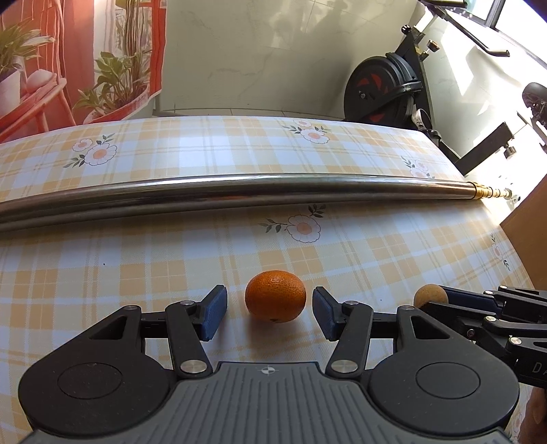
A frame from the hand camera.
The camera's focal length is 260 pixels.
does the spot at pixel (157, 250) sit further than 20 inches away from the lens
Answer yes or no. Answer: no
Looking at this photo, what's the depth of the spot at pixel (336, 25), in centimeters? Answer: Roughly 96.0 centimeters.
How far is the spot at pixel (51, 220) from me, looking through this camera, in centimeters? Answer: 15.4 centimeters.
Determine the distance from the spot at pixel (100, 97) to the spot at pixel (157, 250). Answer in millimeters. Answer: Straight line: 742 millimeters.
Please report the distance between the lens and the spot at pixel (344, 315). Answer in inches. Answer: Estimated at 3.9 inches.
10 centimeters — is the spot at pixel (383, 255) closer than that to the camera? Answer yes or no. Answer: no
